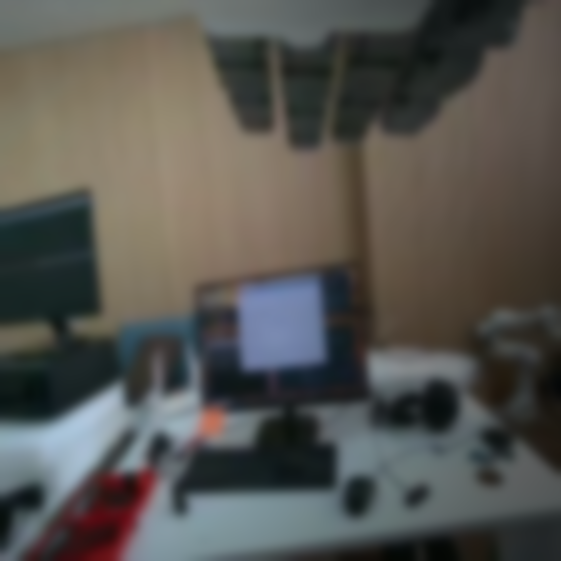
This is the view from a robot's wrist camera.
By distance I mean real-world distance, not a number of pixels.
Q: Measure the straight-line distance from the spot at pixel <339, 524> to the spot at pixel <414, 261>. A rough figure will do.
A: ~2.1 m
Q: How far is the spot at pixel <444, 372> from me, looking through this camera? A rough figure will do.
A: It's 1.1 m away.
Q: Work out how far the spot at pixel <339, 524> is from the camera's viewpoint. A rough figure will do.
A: Maybe 0.7 m.
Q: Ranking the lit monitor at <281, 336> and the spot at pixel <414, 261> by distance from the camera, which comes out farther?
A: The spot at pixel <414, 261>, by depth.
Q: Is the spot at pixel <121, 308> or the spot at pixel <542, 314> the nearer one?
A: The spot at pixel <542, 314>, by the look of it.
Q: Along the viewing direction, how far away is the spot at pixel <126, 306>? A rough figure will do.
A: Looks like 2.9 m.
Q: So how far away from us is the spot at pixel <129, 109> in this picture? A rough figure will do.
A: Somewhere near 2.8 m.
